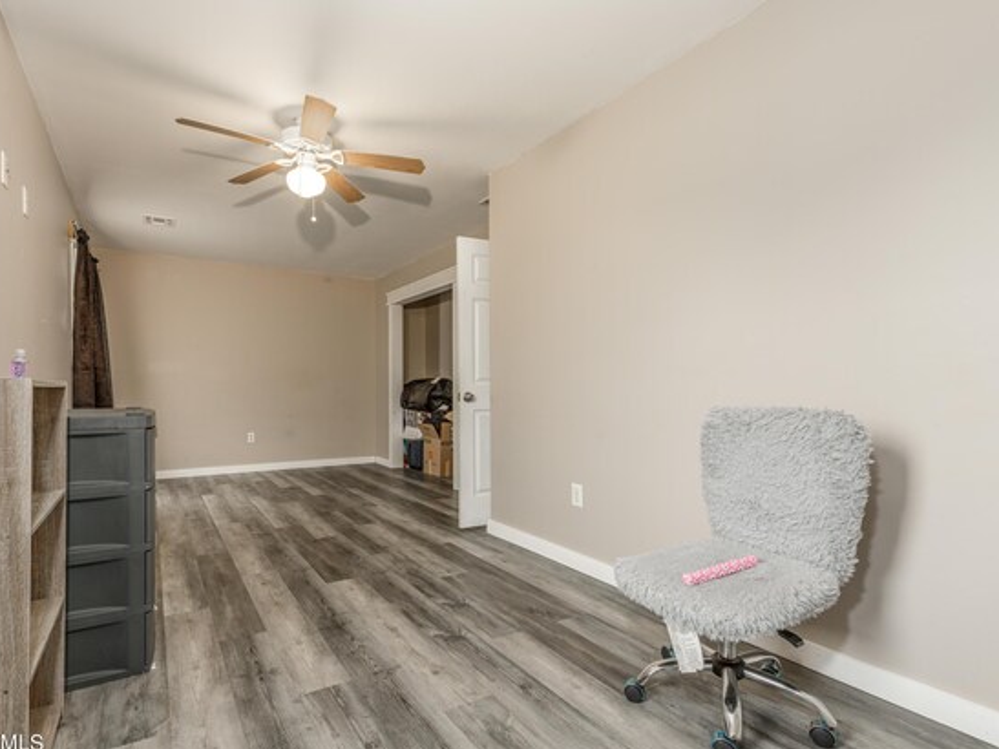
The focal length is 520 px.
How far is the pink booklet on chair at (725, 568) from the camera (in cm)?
146.7
